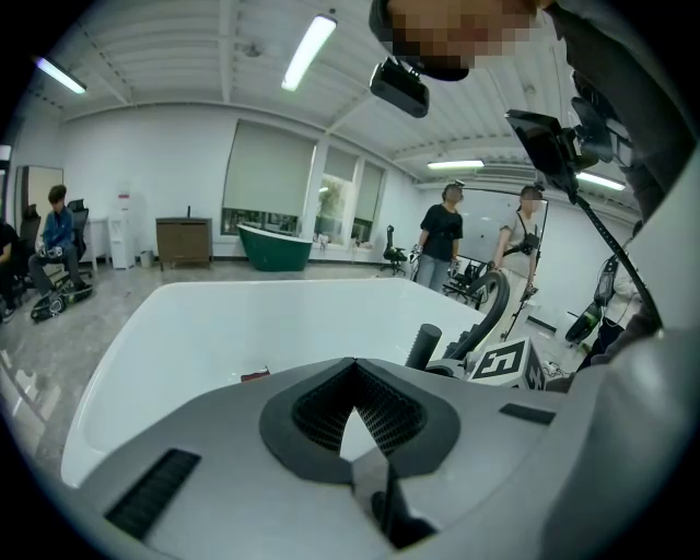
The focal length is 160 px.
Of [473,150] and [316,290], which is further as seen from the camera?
[473,150]

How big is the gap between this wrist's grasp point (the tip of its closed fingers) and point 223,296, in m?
0.692

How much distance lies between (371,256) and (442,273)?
2.796m

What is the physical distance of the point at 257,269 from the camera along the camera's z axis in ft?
7.827

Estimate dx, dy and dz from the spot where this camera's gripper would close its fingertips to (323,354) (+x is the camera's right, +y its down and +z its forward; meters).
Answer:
(-0.160, 0.366, 0.729)

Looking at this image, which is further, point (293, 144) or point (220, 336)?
point (293, 144)

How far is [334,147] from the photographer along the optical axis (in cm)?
281.3

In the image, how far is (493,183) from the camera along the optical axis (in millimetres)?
2485

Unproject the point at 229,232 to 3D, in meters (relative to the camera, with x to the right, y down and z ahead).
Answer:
(-2.163, -0.807, 2.473)

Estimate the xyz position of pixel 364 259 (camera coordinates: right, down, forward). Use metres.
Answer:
(0.346, -0.465, 4.182)

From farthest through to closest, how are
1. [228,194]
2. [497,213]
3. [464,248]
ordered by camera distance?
[228,194] > [464,248] > [497,213]

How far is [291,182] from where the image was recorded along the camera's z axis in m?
2.739

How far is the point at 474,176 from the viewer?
9.142ft

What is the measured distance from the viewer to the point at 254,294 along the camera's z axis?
0.632 meters

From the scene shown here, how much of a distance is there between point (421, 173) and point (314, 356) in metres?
4.828

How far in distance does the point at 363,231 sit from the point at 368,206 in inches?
24.62

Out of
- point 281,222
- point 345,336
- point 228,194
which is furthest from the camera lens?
point 281,222

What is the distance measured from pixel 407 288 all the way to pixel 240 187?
3.037 m

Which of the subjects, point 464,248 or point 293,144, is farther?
point 293,144

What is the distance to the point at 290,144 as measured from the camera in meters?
2.430

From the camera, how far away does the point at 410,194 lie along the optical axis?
165.52 inches

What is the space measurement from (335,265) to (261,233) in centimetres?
175.8

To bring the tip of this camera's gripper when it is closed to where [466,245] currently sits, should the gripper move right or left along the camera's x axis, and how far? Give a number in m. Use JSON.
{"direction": "right", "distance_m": 1.380}

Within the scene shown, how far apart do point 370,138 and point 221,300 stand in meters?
3.823

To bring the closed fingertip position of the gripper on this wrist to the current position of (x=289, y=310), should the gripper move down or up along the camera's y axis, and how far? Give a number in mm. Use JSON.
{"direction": "down", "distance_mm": 94}

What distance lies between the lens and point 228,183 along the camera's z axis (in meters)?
2.143

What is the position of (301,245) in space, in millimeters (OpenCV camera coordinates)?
(-790, -513, 2515)
